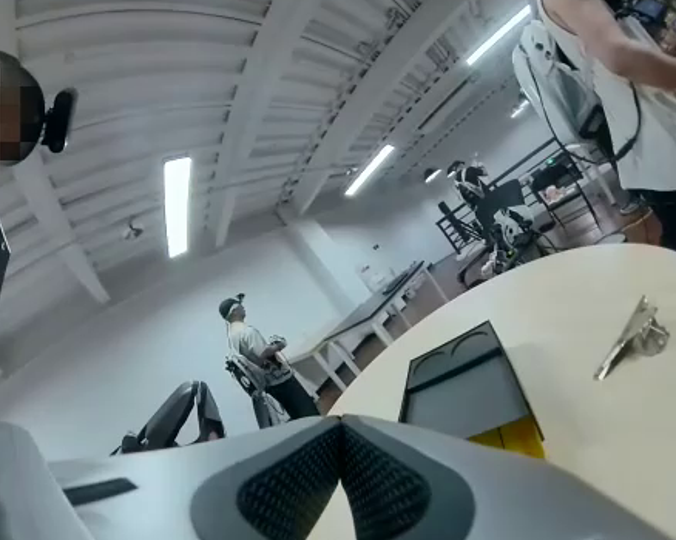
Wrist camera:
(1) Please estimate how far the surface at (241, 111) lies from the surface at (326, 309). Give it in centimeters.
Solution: 297.4
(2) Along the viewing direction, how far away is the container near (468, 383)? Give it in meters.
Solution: 0.308
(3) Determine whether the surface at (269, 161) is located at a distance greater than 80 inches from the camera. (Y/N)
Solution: Y
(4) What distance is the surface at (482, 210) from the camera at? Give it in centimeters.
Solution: 144.7
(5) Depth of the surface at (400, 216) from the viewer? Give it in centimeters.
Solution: 567.5
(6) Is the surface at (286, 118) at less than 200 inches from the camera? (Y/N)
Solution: Y
